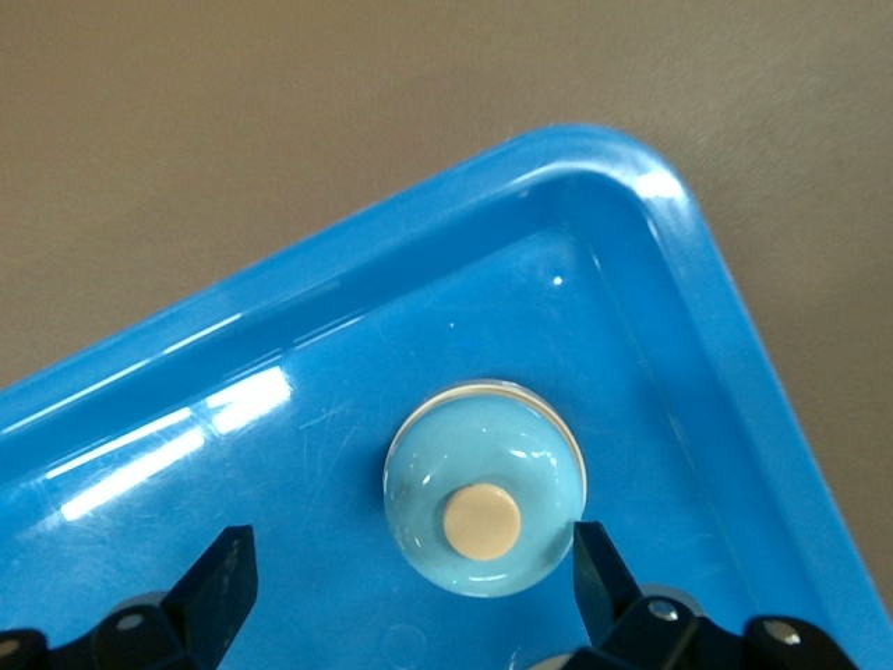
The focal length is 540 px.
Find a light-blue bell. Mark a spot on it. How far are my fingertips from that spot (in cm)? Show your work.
Where the fingertips would meet: at (414, 534), depth: about 16.4 cm
Light-blue bell: at (483, 508), depth: about 13.8 cm
Ahead = object depth - fingertip depth = 13.8 - 16.4 = -2.6 cm
Right of the fingertips: about 1.9 cm
Down from the fingertips: about -1.6 cm
Straight-line distance = sqrt(ahead^2 + right^2 + down^2) = sqrt((-2.6)^2 + 1.9^2 + (-1.6)^2) = 3.6 cm
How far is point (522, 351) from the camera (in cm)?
17.9
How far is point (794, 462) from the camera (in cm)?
14.5
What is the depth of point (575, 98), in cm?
17.7
